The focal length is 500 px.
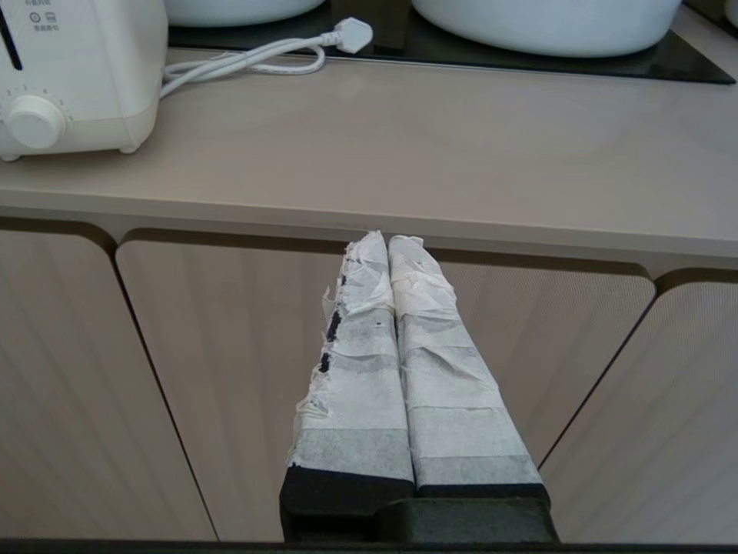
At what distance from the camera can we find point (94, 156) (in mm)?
362

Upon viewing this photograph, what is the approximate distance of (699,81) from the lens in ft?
1.797

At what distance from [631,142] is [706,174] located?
62 millimetres

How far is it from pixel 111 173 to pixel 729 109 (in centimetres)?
56.1

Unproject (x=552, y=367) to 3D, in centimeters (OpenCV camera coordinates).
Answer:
(15.8, 7.8, 44.2)

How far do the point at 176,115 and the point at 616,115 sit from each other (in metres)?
0.396

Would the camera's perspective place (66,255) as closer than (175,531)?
Yes

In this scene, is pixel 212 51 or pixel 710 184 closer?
pixel 710 184

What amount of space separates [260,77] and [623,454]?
538 mm

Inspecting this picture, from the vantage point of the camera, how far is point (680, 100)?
513 mm

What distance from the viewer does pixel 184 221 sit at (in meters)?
0.349

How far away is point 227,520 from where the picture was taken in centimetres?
71.0

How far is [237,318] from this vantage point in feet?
1.332

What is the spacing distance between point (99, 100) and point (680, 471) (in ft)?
2.161

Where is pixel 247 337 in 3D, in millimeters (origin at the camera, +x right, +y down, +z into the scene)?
(-103, 51, 421)

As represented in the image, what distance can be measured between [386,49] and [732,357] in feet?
1.438

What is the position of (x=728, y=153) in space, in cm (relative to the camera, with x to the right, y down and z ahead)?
(30.6, -10.5, 44.2)

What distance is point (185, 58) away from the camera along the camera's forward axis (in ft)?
1.653

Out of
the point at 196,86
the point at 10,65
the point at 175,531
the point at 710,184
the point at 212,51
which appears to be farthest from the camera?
the point at 175,531

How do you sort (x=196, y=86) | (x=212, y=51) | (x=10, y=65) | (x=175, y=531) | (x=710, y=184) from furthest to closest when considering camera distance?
(x=175, y=531)
(x=212, y=51)
(x=196, y=86)
(x=710, y=184)
(x=10, y=65)

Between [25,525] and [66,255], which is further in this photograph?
[25,525]

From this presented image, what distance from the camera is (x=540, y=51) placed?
1.809 feet

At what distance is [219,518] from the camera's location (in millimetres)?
708
